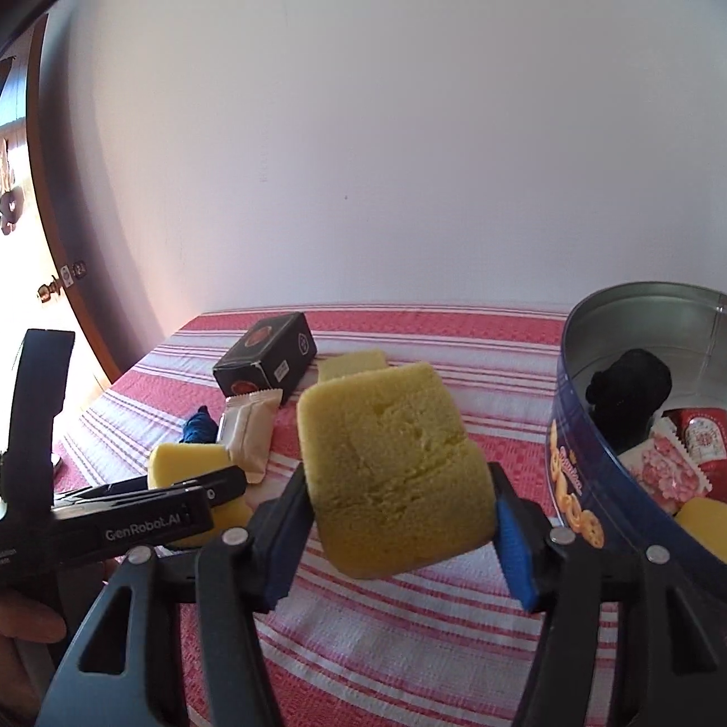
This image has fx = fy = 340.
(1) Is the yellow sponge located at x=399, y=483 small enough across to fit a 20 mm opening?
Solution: No.
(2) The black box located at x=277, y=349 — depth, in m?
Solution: Depth: 0.270 m.
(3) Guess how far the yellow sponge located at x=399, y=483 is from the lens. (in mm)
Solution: The yellow sponge located at x=399, y=483 sits about 95 mm away.
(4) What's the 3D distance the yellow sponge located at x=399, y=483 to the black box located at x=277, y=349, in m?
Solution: About 0.208 m, straight-line.
